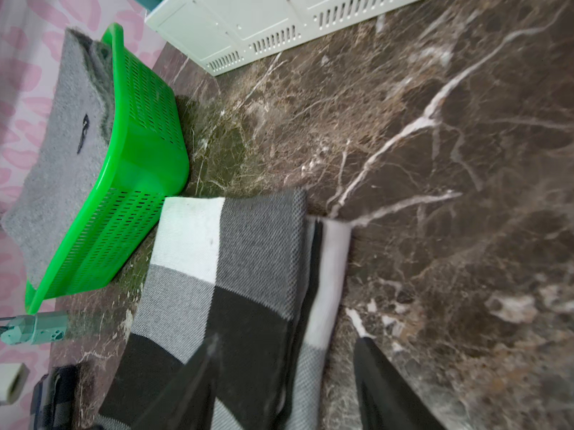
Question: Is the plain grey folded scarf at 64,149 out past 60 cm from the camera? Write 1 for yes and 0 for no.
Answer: 0

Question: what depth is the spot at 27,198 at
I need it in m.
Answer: 0.376

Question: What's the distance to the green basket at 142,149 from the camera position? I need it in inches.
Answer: 9.8

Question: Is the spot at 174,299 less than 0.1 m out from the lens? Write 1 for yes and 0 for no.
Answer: 0

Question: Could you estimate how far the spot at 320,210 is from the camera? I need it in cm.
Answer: 18.4

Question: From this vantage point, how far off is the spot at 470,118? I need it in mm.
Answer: 136

